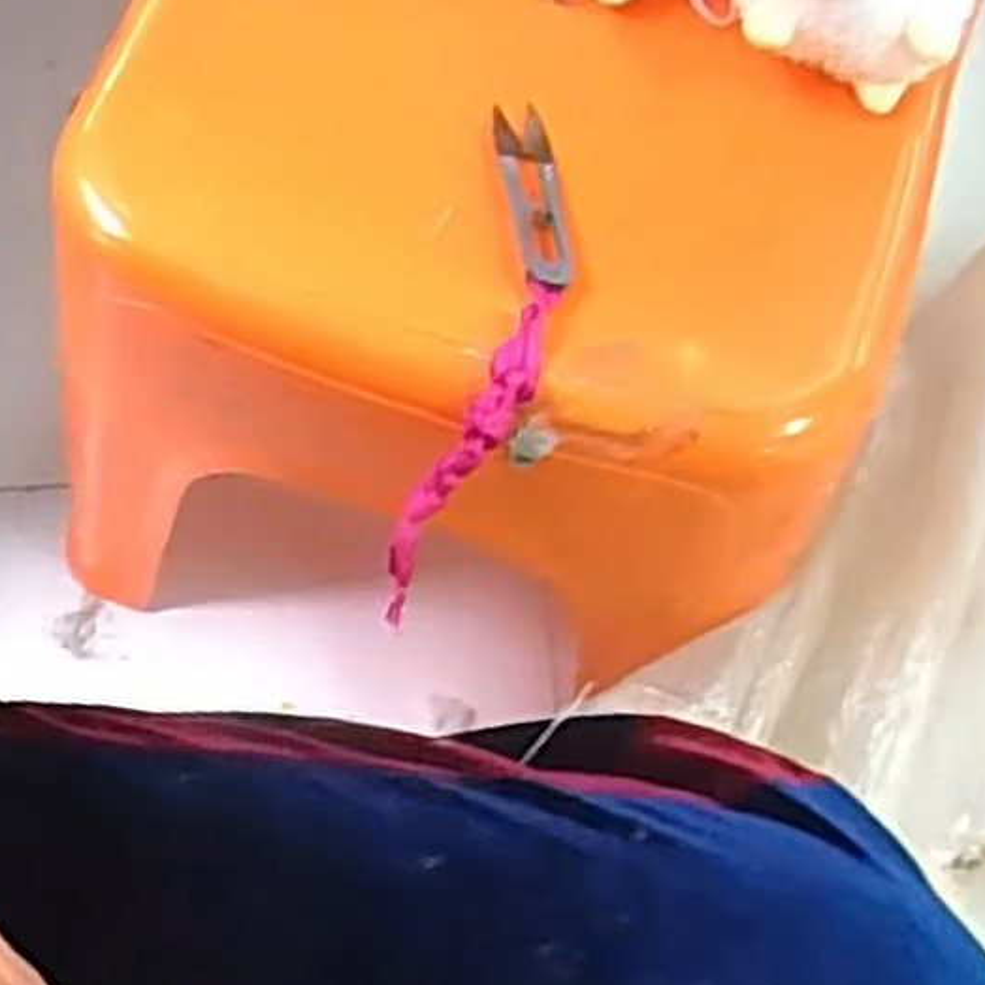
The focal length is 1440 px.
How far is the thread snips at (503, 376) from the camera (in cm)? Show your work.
Edges: (527, 109), (403, 613)
Real size ≈ 19.5 cm
Size in the image = √((527 − 403)² + (613 − 109)²) = 519 px
Depth = focal length × real size ÷ size in the image = 1440 × 19.5 ÷ 519 = 54.1 cm
